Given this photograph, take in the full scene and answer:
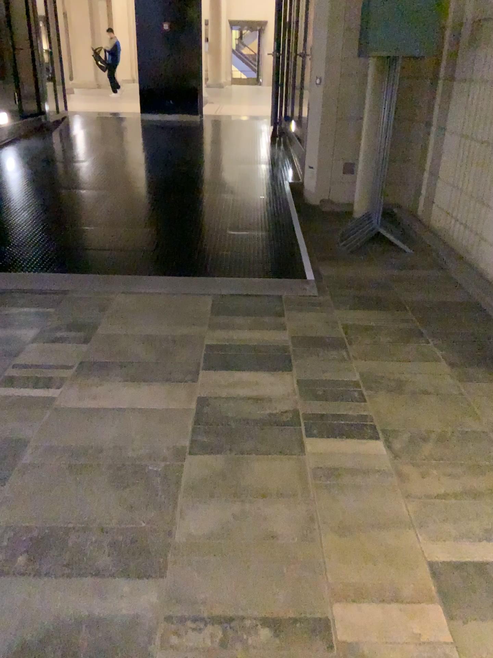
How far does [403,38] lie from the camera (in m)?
3.93

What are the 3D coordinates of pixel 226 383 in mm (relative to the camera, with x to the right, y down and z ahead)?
(-91, 284, 2535)

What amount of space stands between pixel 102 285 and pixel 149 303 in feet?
1.45

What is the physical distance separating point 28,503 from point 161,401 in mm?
729

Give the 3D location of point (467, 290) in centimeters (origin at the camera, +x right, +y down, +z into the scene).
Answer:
(148, -21, 363)

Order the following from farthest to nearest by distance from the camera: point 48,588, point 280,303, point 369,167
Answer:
point 369,167 > point 280,303 > point 48,588

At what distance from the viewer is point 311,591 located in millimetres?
1527

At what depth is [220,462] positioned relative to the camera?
6.65 feet

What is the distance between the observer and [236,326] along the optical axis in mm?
3080

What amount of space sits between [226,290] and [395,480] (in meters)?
1.91

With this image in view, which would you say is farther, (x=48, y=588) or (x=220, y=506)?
(x=220, y=506)

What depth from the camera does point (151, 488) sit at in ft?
6.21

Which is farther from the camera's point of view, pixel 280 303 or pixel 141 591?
pixel 280 303

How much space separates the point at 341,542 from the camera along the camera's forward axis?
1.69m

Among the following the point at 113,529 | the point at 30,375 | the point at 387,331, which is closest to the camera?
the point at 113,529

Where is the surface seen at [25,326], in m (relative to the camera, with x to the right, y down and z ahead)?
(-1.22, 0.03, 3.02)

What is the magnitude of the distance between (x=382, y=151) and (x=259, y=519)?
3.78 meters

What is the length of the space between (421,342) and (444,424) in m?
0.75

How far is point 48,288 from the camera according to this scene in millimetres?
3545

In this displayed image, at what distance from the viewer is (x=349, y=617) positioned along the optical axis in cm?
146

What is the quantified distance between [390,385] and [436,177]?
2929mm

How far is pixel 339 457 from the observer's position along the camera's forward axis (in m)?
2.06

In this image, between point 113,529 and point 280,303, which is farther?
point 280,303
